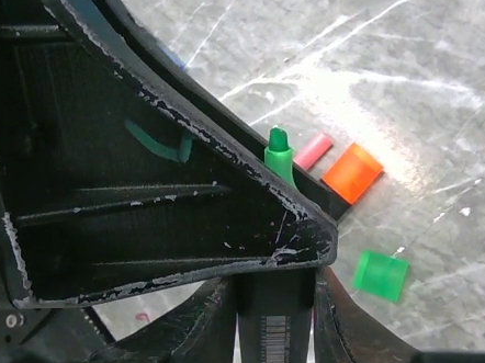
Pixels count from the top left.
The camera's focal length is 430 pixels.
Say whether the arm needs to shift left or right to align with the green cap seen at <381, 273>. Right
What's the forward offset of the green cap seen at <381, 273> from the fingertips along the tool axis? 6.8 centimetres
